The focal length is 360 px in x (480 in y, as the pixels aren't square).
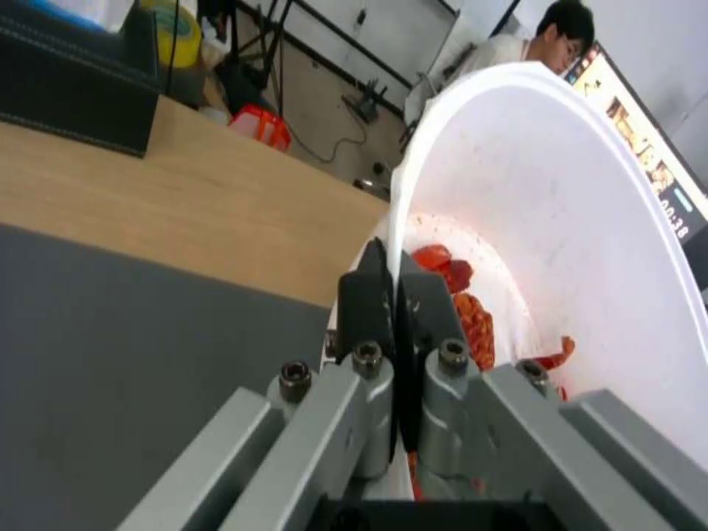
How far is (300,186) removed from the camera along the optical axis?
2.185ft

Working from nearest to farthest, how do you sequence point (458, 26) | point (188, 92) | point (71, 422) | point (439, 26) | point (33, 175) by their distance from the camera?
point (71, 422) → point (33, 175) → point (188, 92) → point (458, 26) → point (439, 26)

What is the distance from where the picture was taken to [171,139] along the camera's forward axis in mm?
528

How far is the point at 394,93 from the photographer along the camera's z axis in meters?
3.208

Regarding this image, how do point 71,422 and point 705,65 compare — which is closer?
point 71,422

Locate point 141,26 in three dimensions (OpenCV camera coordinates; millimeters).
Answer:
(-273, -233, 460)

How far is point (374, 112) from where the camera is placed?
3083 mm

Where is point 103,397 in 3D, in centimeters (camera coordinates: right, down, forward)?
(-23.2, 9.2, 33.0)

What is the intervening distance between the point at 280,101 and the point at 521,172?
1886 millimetres

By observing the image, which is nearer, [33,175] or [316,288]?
[33,175]

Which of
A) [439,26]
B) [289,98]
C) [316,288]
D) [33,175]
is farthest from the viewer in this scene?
[439,26]

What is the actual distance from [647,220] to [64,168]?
0.547m

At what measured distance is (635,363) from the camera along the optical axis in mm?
214

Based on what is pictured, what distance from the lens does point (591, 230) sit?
22.0 centimetres

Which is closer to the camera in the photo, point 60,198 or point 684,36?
point 60,198

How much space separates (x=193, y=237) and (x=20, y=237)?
171 mm

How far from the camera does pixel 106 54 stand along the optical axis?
0.405m

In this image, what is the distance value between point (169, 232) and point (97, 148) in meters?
0.119

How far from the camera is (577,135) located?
196 mm

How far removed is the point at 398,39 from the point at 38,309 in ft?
10.110

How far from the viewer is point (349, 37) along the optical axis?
8.953ft

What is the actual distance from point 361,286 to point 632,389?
19.8 centimetres

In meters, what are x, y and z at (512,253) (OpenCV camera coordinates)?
(0.109, -0.007, 0.244)
